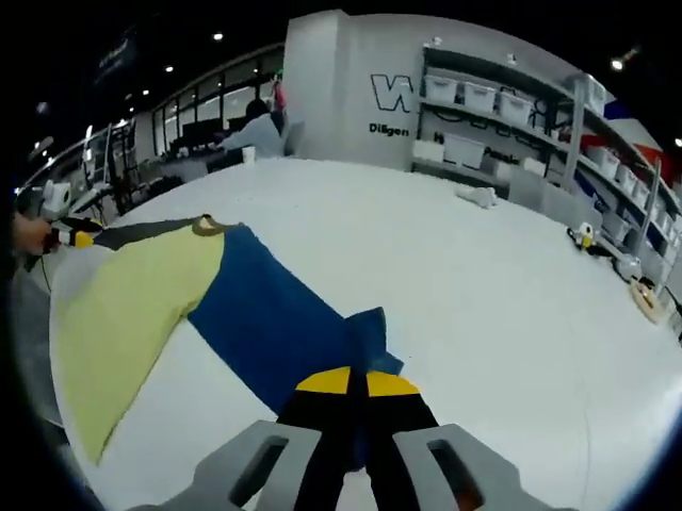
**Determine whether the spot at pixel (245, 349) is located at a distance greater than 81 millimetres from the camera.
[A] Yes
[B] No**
A

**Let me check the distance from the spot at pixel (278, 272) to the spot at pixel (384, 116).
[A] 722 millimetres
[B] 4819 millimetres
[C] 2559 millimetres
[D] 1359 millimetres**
C

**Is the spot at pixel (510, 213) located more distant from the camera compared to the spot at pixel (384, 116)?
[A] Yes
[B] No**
B

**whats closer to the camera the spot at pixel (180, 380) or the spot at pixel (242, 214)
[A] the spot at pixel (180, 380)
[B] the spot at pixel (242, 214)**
A

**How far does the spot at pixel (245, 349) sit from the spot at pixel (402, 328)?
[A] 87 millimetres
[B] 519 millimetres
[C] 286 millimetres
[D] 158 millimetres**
D

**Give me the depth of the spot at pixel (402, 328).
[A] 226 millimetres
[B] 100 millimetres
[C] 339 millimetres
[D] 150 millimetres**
A

